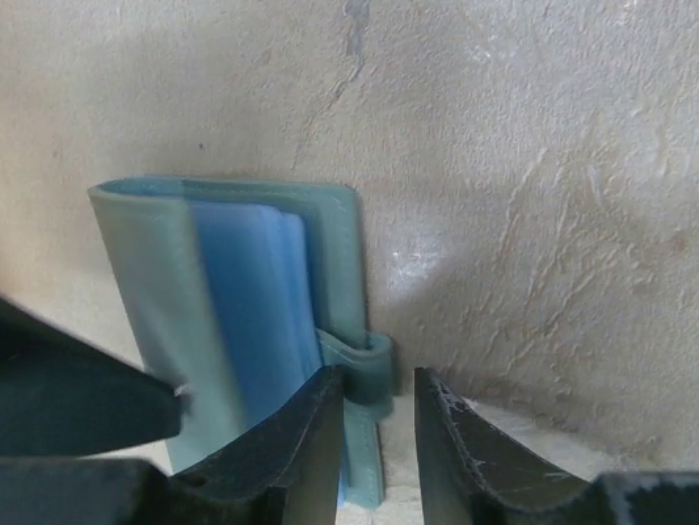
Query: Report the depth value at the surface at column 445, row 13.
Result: 11.8 centimetres
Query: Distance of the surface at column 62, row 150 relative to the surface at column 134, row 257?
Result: 5.9 centimetres
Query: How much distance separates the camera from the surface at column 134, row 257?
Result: 16.7 centimetres
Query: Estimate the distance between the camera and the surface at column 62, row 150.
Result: 19.8 centimetres
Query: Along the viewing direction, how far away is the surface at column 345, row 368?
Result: 15.5 centimetres
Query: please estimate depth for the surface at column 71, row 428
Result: 14.6 centimetres
